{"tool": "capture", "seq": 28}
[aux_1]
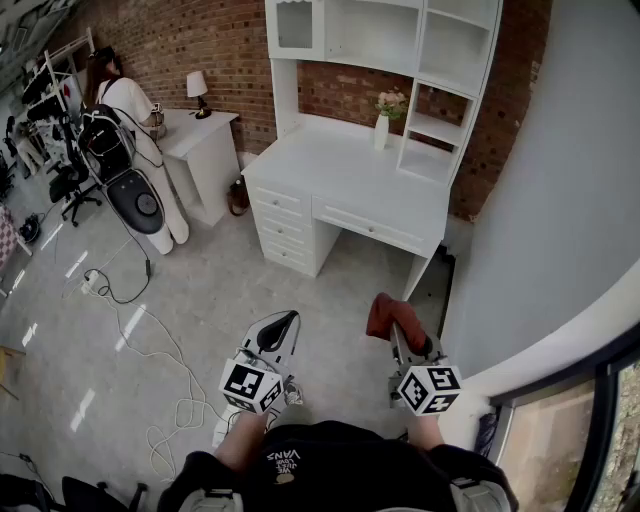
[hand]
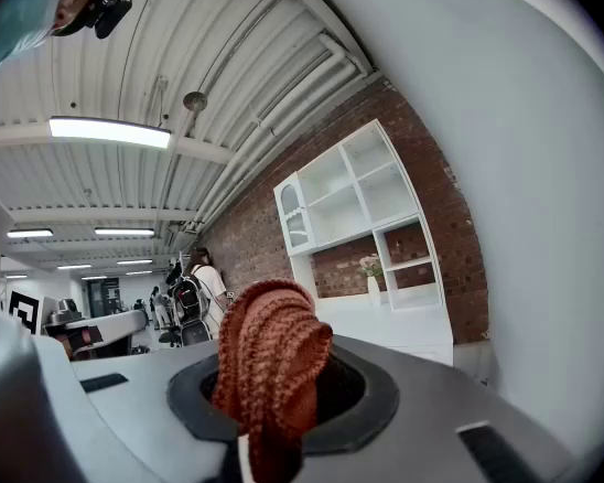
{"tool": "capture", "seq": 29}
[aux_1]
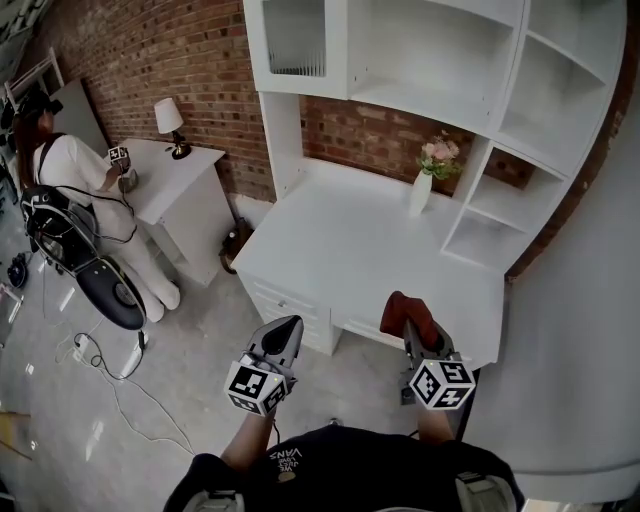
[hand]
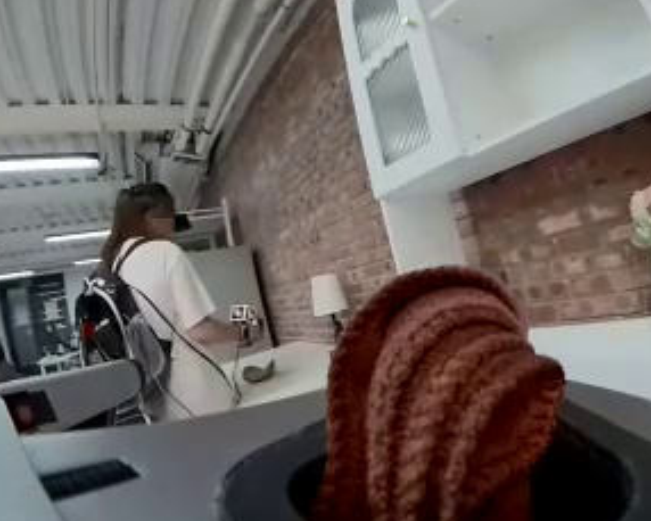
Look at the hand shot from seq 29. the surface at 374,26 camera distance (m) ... 0.75
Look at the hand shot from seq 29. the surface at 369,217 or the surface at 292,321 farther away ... surface at 292,321
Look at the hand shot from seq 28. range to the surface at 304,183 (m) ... 1.37
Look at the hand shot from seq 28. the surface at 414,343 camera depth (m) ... 0.53
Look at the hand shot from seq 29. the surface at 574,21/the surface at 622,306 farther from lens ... surface at 622,306
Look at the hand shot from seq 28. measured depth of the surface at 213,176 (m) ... 2.45
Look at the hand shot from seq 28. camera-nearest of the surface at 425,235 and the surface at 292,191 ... surface at 425,235
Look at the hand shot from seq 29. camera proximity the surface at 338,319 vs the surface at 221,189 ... surface at 338,319
